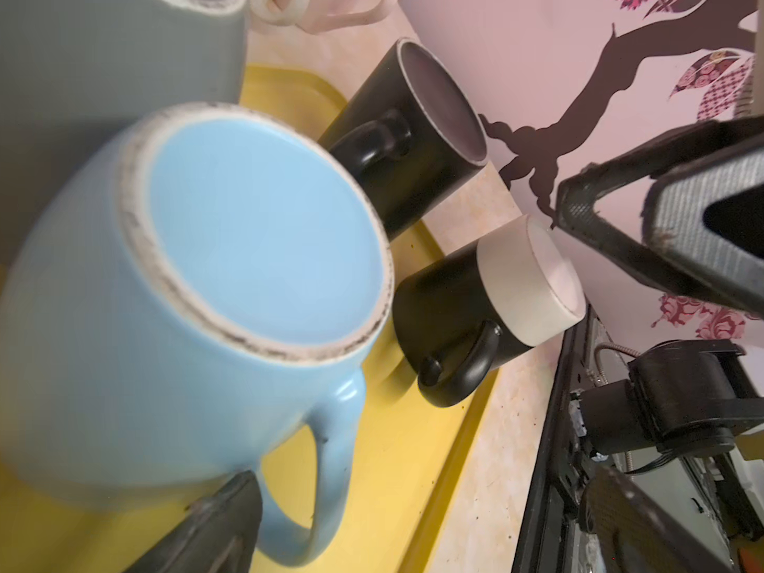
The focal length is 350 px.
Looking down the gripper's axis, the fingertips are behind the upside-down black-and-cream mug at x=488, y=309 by 11.4 cm.
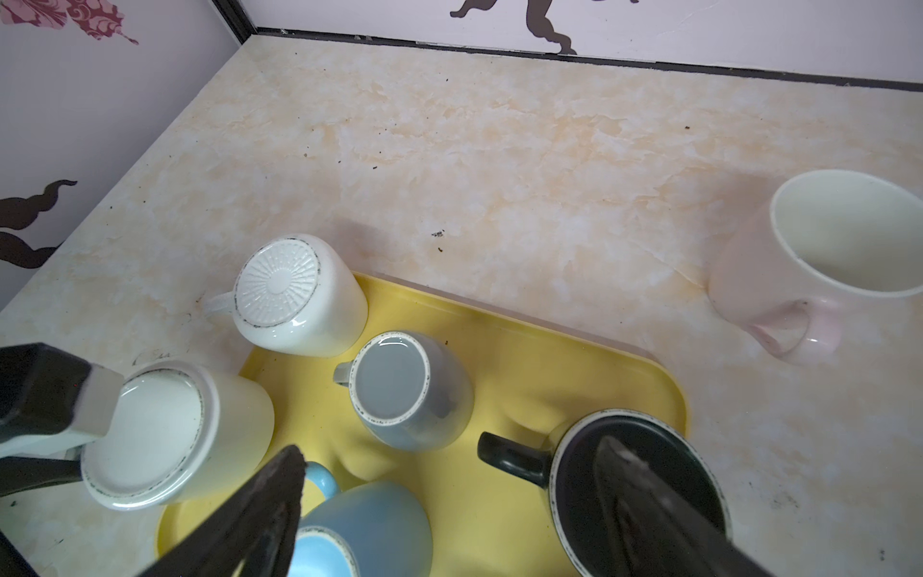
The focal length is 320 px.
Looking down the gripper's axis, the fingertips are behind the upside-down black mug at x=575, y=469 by 4.6 cm.
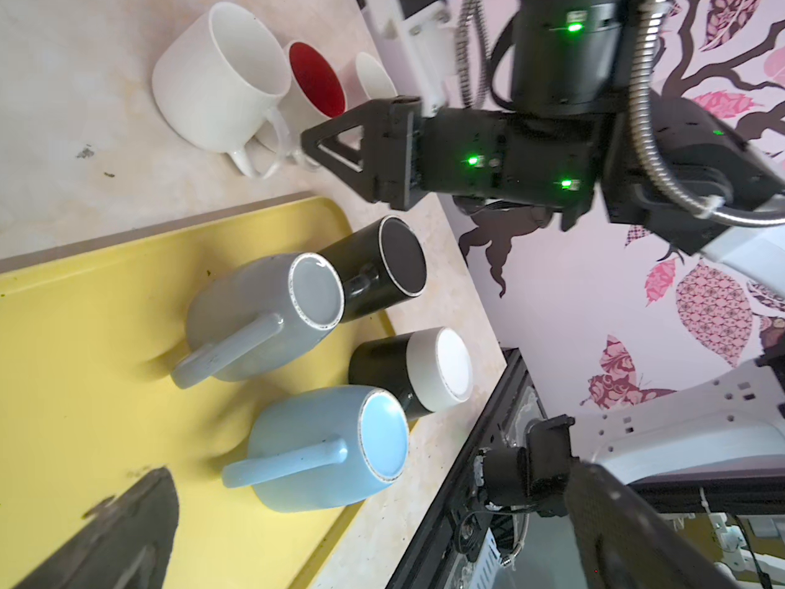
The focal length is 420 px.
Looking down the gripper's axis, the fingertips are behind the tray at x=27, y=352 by 12.5 cm.
